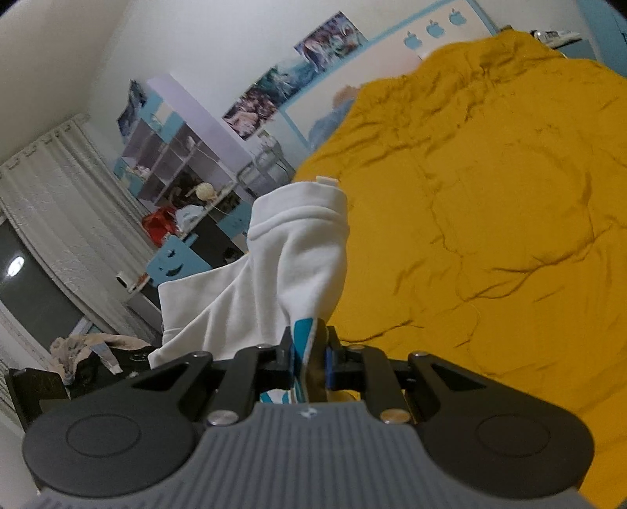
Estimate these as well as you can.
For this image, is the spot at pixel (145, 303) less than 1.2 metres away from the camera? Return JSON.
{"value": false}
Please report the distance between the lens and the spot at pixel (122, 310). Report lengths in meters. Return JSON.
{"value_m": 2.36}
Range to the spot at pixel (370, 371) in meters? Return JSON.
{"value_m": 0.08}
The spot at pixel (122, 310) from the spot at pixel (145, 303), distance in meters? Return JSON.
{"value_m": 0.39}
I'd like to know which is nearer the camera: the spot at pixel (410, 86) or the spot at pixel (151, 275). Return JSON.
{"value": "spot at pixel (410, 86)"}
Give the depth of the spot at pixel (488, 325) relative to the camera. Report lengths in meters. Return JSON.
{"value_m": 0.29}
